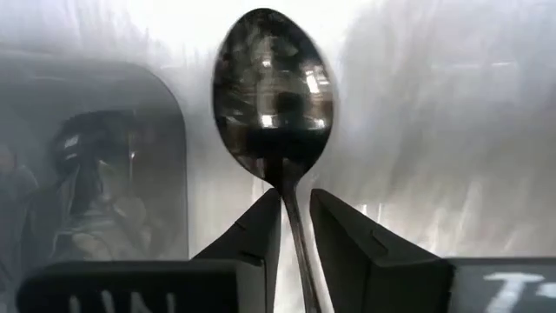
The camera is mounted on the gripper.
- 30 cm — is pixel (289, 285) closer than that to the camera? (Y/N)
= Y
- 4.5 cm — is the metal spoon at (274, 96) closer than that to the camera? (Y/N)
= N
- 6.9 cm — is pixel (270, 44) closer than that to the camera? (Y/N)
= N
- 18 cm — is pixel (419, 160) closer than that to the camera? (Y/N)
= Y
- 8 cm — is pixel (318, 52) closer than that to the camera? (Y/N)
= N
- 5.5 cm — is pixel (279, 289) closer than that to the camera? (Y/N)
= N
